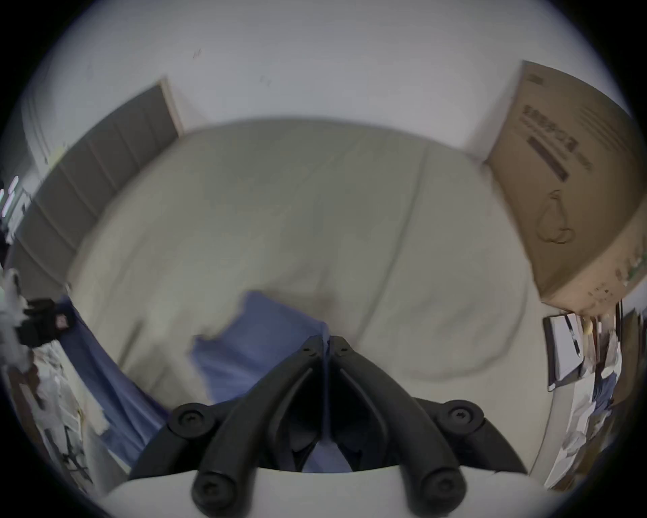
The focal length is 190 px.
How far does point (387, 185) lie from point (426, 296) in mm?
247

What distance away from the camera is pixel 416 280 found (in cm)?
26.4

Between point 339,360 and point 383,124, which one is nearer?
point 339,360

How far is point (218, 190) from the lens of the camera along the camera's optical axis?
1.274 ft

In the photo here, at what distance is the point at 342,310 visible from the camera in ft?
0.805

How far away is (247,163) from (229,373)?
473 millimetres

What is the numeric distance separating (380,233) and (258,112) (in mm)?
763

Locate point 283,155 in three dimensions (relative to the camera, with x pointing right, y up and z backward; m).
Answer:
(-0.106, 0.274, -0.452)

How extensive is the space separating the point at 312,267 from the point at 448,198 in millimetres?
348

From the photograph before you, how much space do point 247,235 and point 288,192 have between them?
0.125 metres

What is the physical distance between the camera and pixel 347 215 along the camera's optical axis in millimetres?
330

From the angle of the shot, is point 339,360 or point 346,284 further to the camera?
point 346,284

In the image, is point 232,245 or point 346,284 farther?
point 232,245

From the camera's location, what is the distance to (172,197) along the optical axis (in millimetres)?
395

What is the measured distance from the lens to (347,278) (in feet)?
0.884

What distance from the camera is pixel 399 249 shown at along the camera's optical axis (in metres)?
0.292

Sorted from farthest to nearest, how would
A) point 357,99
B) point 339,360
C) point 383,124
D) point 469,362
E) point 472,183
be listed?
point 383,124 > point 357,99 > point 472,183 > point 469,362 > point 339,360

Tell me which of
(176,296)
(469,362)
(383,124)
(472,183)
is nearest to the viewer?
(469,362)

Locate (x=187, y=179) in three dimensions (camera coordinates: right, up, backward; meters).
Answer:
(-0.391, 0.229, -0.432)

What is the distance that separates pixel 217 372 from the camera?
191 millimetres

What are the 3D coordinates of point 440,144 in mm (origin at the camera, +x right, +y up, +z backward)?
(426, 418, -533)

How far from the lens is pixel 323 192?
36.4 cm

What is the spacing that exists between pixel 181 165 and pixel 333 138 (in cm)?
52.5
